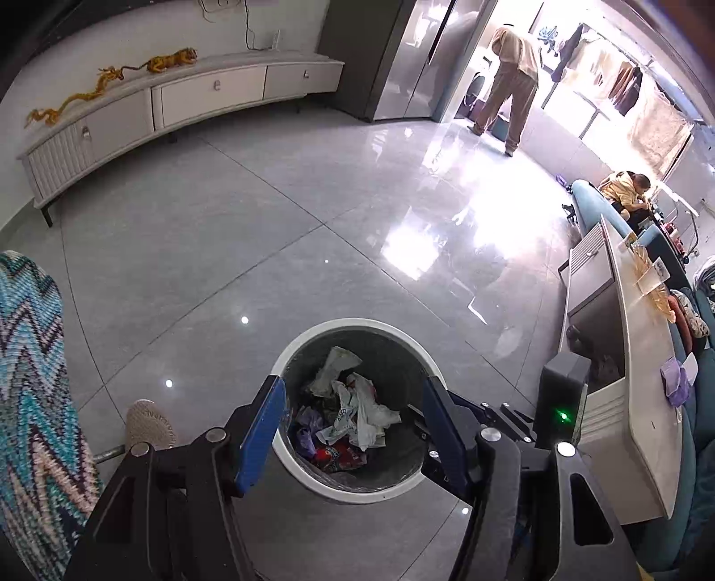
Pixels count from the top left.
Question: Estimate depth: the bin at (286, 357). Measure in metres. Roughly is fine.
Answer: 0.33 metres

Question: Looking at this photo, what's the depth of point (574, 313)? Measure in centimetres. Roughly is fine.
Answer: 72 centimetres

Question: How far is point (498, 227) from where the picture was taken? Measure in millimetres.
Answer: 1170 millimetres

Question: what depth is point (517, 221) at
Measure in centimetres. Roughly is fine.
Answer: 130 centimetres

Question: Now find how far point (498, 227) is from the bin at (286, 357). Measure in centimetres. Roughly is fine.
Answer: 125 centimetres

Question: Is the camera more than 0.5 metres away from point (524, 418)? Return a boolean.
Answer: False

